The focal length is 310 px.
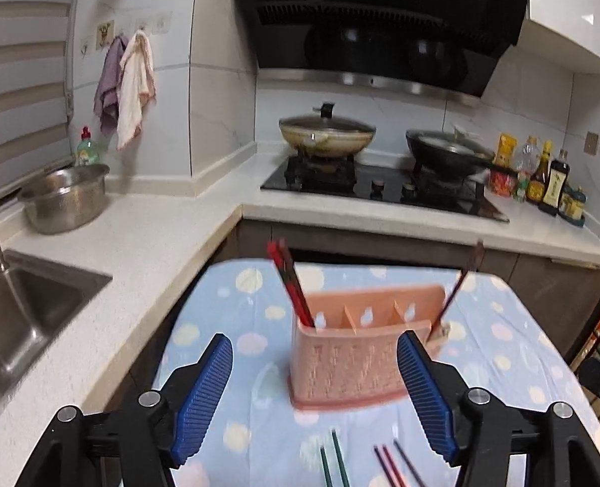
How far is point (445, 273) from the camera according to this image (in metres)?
0.620

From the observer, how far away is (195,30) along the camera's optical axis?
0.613 m

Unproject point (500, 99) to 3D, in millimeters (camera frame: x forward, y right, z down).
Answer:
(1021, 854, -637)

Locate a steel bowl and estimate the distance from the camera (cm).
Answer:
[64, 200], 56.3 cm

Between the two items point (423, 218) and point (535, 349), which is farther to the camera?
point (423, 218)

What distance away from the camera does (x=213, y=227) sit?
2.136ft

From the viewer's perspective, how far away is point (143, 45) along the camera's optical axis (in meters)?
0.603

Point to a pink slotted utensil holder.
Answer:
[352,355]

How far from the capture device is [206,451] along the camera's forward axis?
28.0 centimetres

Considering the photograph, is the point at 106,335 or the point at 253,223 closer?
the point at 106,335

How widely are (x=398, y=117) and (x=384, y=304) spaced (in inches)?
41.13

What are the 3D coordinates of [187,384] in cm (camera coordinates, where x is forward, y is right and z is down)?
(8.2, -3.4, 4.2)

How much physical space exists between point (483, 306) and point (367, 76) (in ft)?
3.044

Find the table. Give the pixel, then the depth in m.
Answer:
(528, 380), 0.365 m

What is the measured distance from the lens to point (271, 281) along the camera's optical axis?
1.862ft

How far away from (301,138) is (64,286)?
2.426 feet

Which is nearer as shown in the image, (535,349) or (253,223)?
(535,349)

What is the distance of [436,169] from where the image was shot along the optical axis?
36.78 inches

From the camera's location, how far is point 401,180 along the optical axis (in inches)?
40.95

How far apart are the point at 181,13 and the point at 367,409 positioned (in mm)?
914
